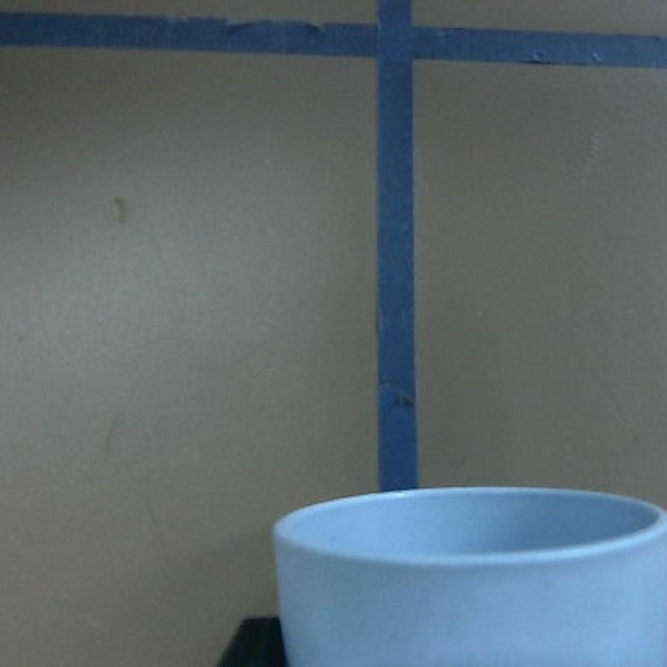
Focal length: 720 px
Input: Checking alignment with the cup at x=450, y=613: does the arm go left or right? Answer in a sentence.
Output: The lateral correction needed for the cup at x=450, y=613 is to the left.
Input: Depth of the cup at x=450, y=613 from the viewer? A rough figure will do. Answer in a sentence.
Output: In this image, the depth of the cup at x=450, y=613 is roughly 5 inches.
